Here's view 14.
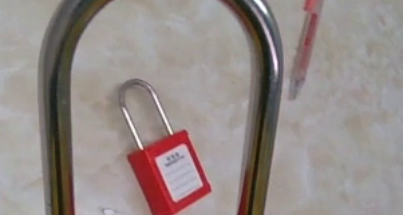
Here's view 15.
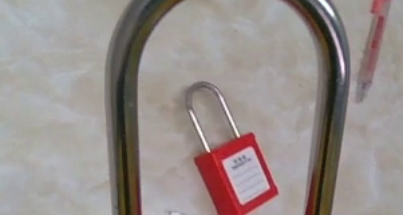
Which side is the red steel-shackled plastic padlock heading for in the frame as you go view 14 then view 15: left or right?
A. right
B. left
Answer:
A. right
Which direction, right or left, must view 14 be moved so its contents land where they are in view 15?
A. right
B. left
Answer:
A. right
